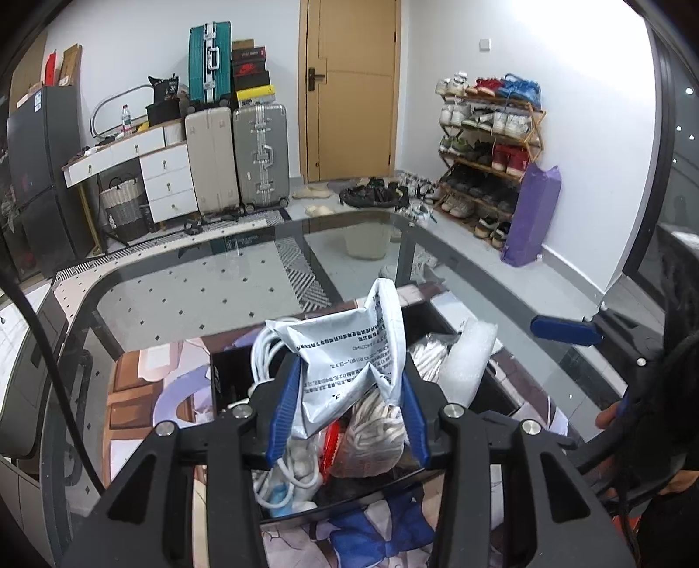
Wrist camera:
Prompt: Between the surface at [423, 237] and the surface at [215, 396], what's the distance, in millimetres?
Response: Roughly 461 mm.

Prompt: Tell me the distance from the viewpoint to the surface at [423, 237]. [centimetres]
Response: Roughly 50.4 cm.

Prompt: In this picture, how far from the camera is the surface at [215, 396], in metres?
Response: Roughly 0.141 m.

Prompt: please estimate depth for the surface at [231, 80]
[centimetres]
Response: Roughly 121.2 cm.

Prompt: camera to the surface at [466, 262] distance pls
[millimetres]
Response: Roughly 426 mm.

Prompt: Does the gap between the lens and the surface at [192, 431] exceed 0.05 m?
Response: Yes.

